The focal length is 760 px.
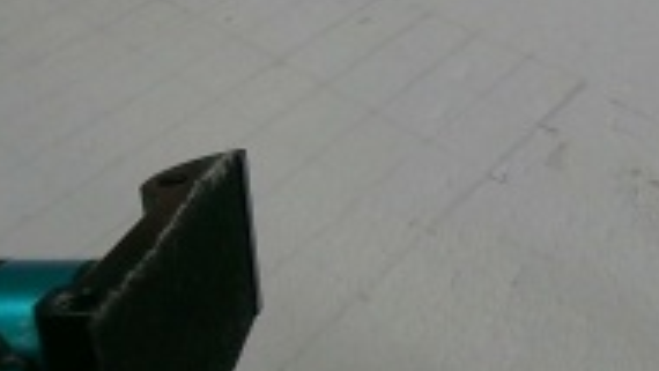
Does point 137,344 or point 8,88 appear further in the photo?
point 8,88

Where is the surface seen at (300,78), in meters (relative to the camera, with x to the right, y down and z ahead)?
(-0.008, -0.031, 0.224)

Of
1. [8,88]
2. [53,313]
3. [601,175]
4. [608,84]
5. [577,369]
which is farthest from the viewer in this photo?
[8,88]

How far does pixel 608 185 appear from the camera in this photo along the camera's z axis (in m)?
0.179

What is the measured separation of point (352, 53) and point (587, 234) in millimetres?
95

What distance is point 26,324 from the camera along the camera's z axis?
3.09 inches

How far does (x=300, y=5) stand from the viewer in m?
0.251

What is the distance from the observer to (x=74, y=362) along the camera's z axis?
2.69 inches

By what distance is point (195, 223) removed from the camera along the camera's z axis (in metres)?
0.087

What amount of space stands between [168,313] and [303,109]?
5.42 inches

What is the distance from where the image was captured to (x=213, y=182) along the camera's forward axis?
9.3 cm

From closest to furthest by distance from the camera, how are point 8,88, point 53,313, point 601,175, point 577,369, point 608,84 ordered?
point 53,313 → point 577,369 → point 601,175 → point 608,84 → point 8,88

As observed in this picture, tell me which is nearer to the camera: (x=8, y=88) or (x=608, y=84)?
(x=608, y=84)

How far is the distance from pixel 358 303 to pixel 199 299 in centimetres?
8.1

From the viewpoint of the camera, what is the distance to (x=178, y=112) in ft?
0.715

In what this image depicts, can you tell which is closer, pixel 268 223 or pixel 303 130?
pixel 268 223

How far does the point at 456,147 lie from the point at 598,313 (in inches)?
2.37

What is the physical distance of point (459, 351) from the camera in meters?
0.152

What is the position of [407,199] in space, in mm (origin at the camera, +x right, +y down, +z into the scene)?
(20, 3, 184)

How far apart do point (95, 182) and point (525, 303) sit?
0.111m

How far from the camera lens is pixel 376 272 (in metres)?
0.169

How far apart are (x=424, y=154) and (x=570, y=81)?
0.051 m

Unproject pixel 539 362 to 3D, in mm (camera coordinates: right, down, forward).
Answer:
(42, 36, 148)
